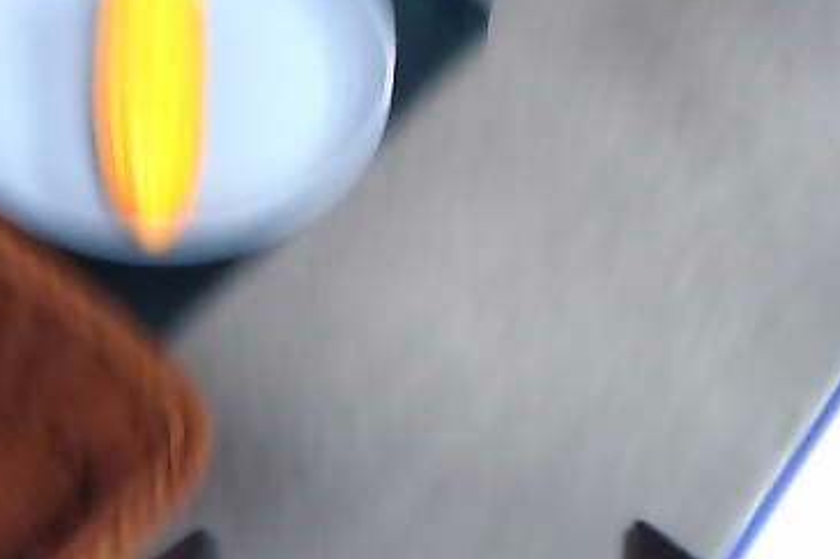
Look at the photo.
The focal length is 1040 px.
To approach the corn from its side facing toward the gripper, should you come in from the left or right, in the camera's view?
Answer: Right.
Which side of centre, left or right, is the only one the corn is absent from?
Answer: Right.
